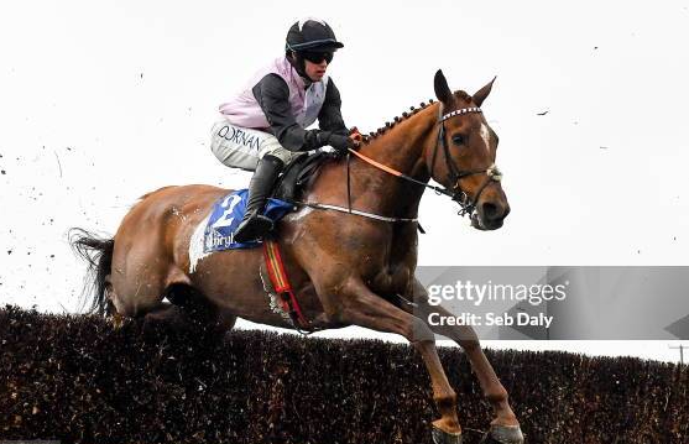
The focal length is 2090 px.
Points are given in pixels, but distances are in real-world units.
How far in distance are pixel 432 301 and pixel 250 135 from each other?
2.27 m

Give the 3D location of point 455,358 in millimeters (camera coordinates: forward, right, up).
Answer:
(24343, 1297, -1585)

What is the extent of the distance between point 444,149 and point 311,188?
5.08ft

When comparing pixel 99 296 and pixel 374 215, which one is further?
pixel 99 296

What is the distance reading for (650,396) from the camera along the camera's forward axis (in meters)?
27.8

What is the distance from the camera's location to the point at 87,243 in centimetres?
1975

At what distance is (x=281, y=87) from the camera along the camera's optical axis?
1541 cm

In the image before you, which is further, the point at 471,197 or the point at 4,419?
the point at 4,419

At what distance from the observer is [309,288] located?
15.1m

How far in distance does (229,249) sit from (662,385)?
1322 centimetres

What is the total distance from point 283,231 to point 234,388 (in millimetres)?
4952

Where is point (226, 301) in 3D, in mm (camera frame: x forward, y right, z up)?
(16532, -930, -626)

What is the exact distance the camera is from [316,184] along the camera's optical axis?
603 inches

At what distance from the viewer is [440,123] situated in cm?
1424

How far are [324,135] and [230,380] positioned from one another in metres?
5.21

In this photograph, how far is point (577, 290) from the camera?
24.5 m

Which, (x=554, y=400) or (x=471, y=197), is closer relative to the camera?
(x=471, y=197)

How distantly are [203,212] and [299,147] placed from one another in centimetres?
237

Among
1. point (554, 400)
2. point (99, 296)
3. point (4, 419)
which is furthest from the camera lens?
point (554, 400)

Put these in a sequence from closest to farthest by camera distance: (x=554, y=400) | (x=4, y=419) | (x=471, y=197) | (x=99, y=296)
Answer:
1. (x=471, y=197)
2. (x=4, y=419)
3. (x=99, y=296)
4. (x=554, y=400)

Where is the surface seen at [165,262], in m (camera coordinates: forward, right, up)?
(17.63, -1.51, -0.34)

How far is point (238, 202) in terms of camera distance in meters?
16.2

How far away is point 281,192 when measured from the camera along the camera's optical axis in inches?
608
